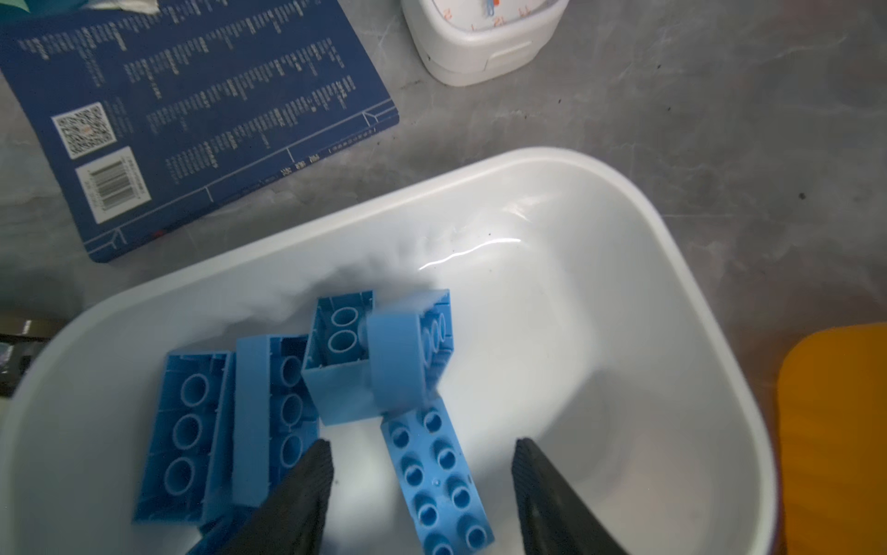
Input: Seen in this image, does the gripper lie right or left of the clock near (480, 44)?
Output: Left
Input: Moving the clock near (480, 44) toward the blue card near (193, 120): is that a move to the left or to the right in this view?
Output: Left
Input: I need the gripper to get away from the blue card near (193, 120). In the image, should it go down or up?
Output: Down
